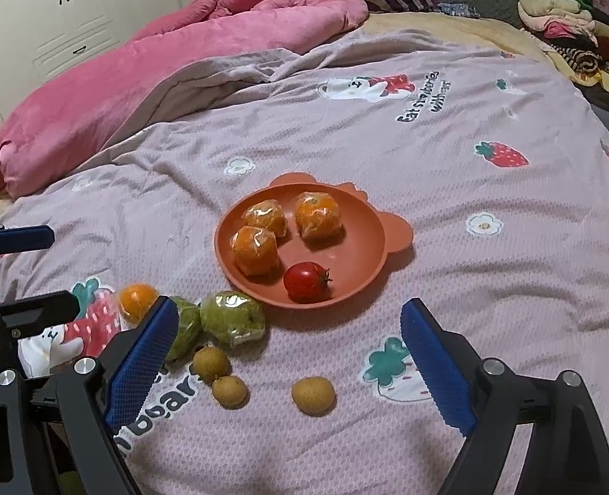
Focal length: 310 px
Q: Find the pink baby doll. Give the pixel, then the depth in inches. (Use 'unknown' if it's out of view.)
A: unknown
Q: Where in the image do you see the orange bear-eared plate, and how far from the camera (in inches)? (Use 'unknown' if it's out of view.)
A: x=364, y=240, 10.3 inches
